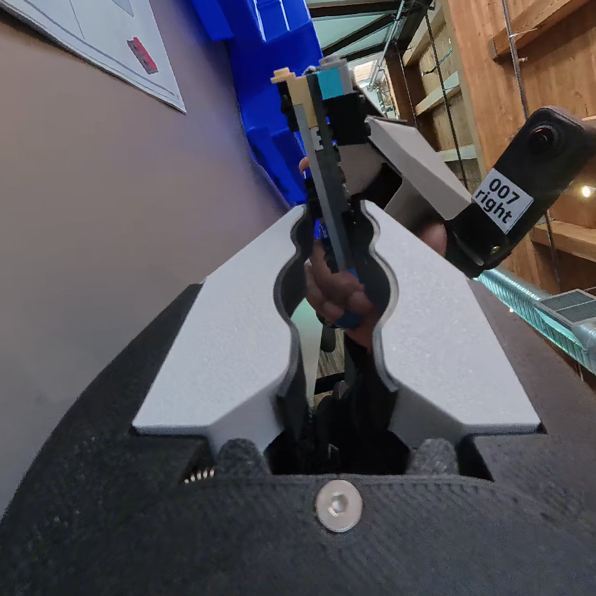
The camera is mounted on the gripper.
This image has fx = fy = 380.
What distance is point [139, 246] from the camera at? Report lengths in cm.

16.3

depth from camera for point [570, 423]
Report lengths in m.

0.063

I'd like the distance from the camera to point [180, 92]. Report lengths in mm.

250

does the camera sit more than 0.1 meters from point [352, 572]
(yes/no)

no

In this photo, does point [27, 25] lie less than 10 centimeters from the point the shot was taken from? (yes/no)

no

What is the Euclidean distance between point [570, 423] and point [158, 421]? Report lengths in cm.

6.9

